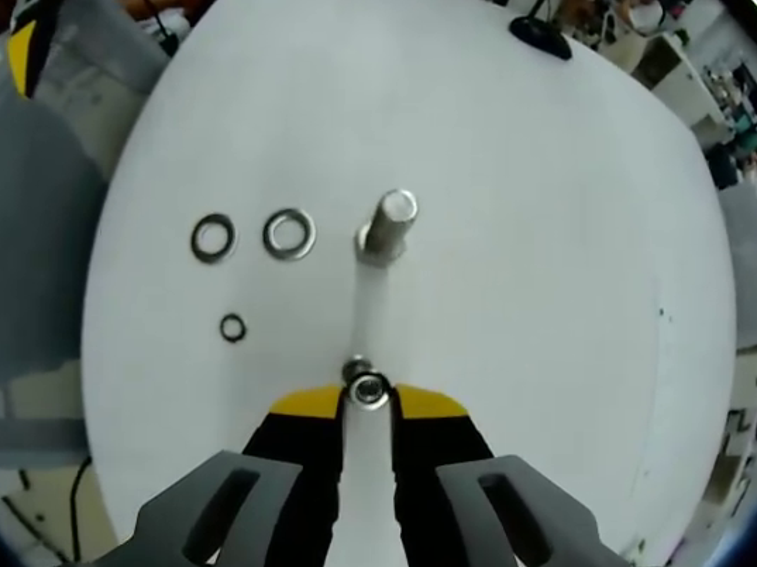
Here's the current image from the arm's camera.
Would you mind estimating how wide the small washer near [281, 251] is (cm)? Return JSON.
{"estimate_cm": 4}
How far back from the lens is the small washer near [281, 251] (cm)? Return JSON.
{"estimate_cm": 19}
